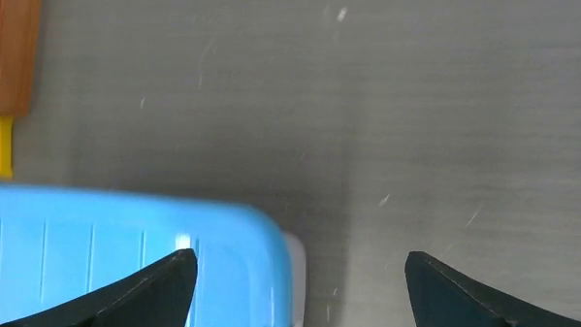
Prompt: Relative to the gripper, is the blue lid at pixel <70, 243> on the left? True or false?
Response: True.

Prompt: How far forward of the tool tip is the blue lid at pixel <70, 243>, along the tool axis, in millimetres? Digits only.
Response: 77

